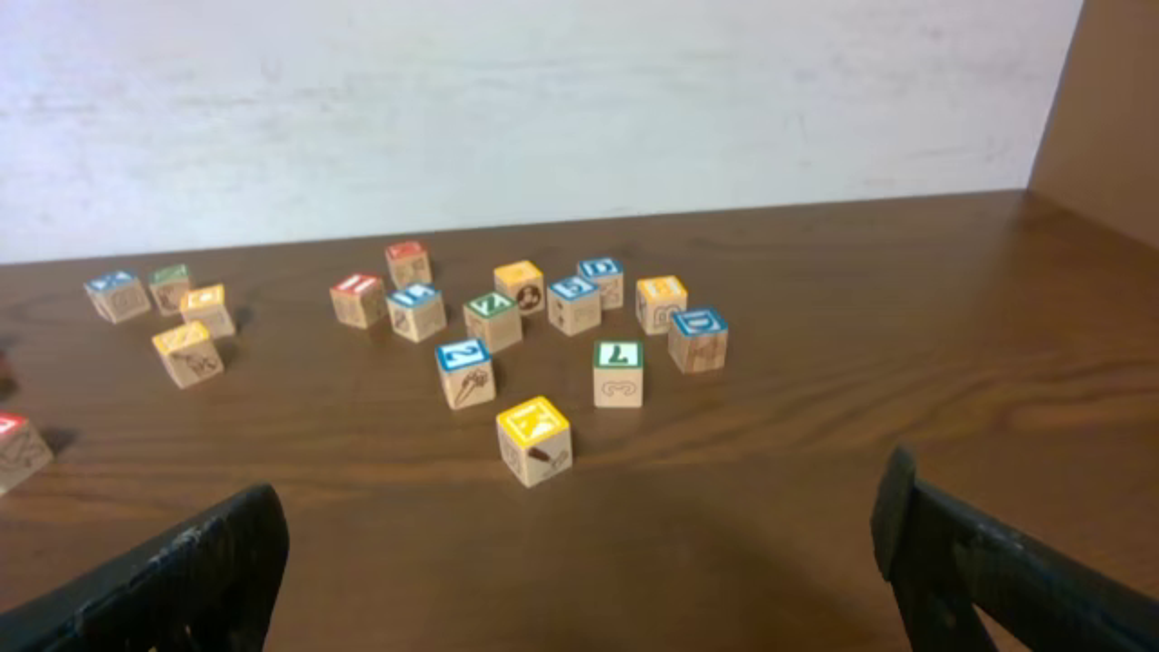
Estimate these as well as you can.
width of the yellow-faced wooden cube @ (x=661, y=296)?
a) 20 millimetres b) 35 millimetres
b)
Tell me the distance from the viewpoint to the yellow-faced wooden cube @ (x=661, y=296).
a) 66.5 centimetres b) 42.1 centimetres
b)
